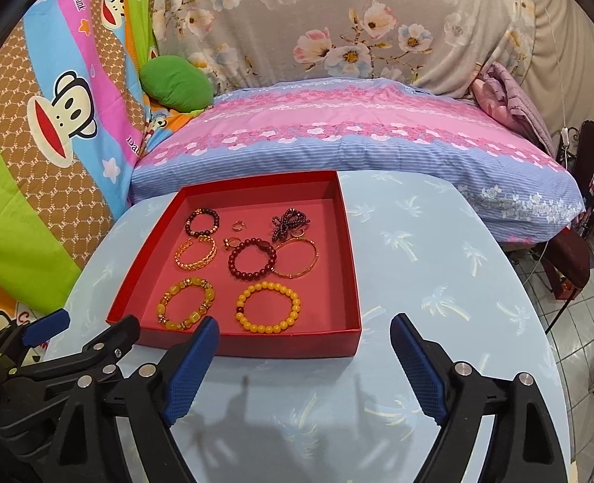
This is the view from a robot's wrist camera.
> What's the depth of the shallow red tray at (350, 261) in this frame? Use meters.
0.220 m.
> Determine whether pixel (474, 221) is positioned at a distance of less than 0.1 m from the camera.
No.
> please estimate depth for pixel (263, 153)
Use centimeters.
46.2 cm.
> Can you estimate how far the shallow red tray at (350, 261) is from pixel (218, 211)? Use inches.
9.5 in.
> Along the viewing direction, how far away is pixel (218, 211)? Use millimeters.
377 mm.
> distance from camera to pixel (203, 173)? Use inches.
19.0 in.
